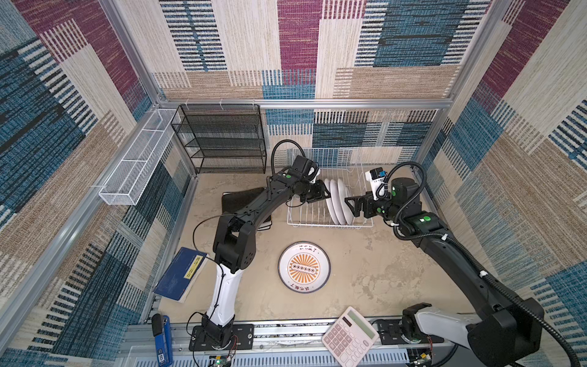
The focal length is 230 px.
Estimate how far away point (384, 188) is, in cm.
68.0
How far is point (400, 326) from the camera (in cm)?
75.1
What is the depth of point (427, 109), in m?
1.017
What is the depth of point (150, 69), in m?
0.858
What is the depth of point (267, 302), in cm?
81.8
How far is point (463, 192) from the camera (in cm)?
92.1
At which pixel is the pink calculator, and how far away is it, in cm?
(352, 341), 72.1 cm
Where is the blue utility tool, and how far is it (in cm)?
(163, 342), 71.3 cm
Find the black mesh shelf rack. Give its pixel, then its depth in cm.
(217, 138), 111.2 cm
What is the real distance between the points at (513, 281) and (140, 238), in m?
1.249
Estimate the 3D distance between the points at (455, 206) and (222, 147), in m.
1.088
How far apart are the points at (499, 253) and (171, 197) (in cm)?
128.7
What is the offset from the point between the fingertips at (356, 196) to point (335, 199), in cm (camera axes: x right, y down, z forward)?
-5.3, 1.6, 10.2
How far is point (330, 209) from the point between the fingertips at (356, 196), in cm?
12.9
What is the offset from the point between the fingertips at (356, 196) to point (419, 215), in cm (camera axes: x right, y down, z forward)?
10.0, 4.1, -21.9
